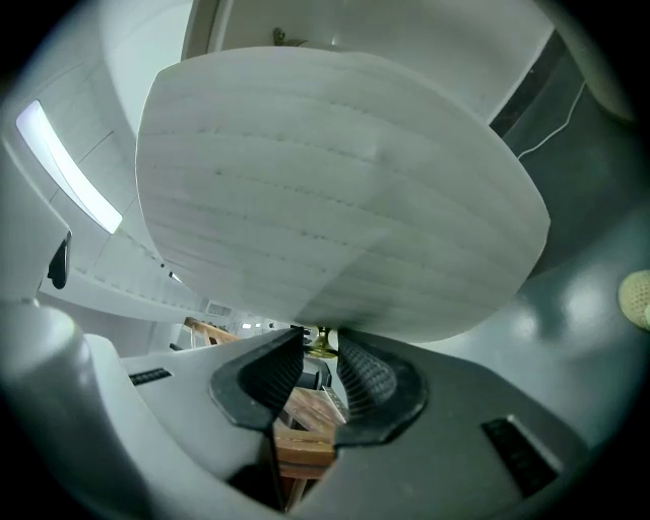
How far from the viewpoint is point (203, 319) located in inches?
104.91

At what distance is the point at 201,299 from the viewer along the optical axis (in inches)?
107.25

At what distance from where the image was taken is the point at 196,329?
1.858m

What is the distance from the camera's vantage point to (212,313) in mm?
2999

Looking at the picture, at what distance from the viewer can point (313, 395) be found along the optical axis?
1.212 m

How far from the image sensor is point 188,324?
196.0 cm
